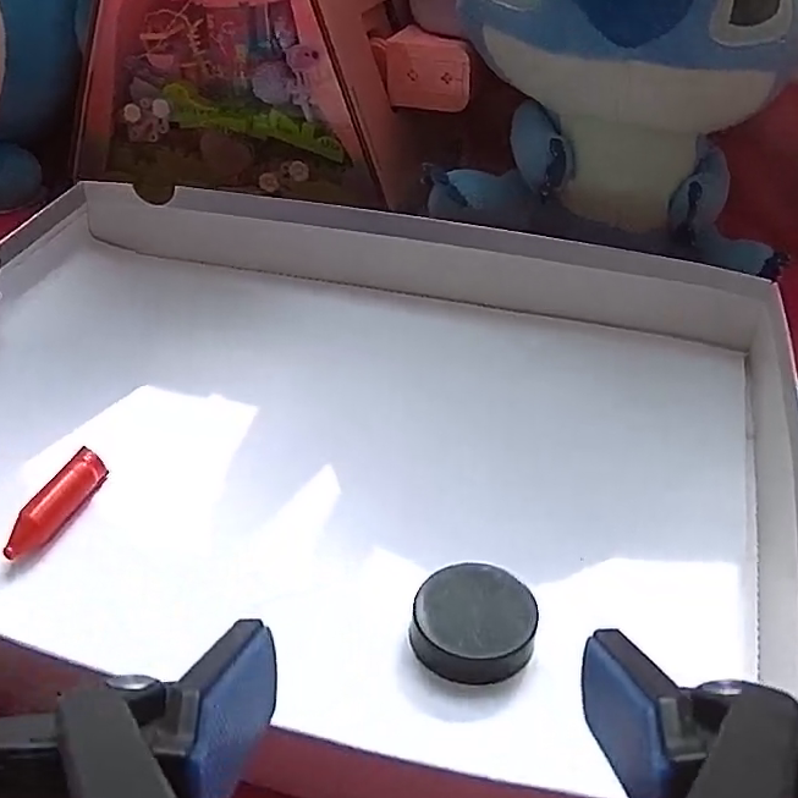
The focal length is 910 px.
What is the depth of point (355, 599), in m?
0.247
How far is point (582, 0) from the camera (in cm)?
31.7
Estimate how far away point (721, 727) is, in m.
0.084
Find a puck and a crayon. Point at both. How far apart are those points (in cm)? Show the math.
Puck: at (474, 622), depth ≈ 23.0 cm
Crayon: at (59, 502), depth ≈ 25.4 cm
Offset in the image plane ≈ 12.5 cm
Depth offset = 25.4 - 23.0 = 2.4 cm
Distance = sqrt(offset in the image plane^2 + depth offset^2) = sqrt(12.5^2 + 2.4^2) = 12.7 cm
